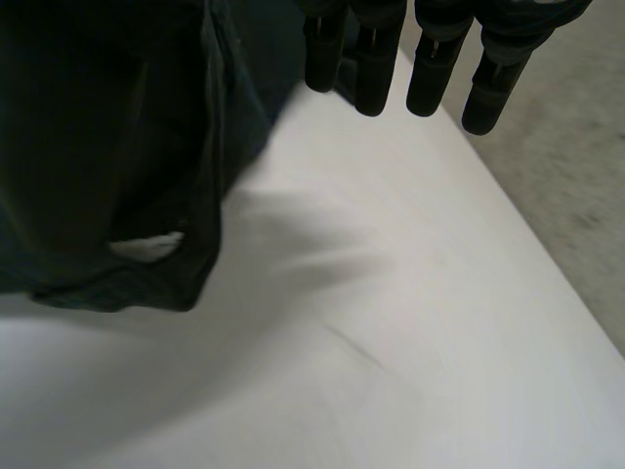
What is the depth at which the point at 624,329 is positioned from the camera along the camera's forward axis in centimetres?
53.8

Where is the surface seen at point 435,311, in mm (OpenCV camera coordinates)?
(100, 63, 304)

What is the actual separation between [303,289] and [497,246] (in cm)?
33.5

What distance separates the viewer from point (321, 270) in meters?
0.251

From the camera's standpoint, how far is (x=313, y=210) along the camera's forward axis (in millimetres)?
279

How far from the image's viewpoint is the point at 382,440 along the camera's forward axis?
8.05 inches

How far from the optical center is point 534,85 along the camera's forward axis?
0.596m

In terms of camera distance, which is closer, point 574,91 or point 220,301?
point 220,301

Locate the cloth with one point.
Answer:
[108,147]

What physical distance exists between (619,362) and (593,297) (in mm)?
91

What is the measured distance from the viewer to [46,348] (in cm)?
14.0

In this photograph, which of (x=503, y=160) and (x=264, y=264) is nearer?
(x=264, y=264)

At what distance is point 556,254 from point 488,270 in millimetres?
260

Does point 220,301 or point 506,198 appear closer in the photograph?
point 220,301

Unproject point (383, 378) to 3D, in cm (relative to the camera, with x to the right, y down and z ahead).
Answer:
(4.5, 8.9, 23.1)

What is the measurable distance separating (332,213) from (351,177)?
0.060 meters

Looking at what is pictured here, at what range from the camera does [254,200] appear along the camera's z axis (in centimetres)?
24.6

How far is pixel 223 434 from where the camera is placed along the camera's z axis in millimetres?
159
